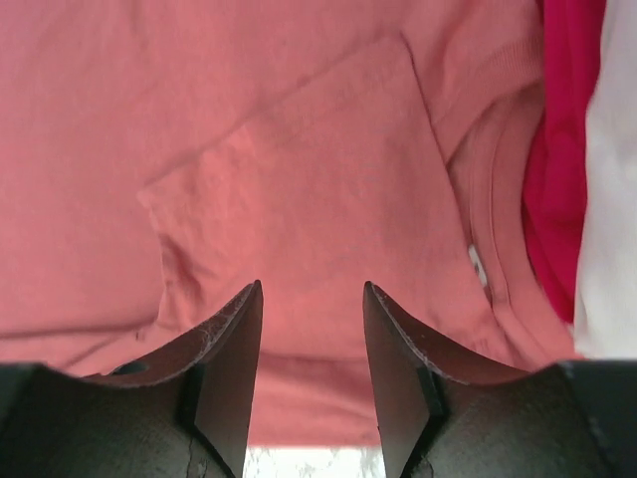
At which pixel can you see a magenta shirt, and how far away, in millimetres? Write "absent" for anything that's not in the picture. -> 562,149, 159 mm
What distance is there between the cream-white shirt at 612,199 and the point at 585,283, in millimetres? Number only. Write "absent" for anything that's not in the picture. -> 33
Could you estimate how much farther the point at 539,321 is from the camera than the point at 624,330, in millimetres? Number only. -> 81
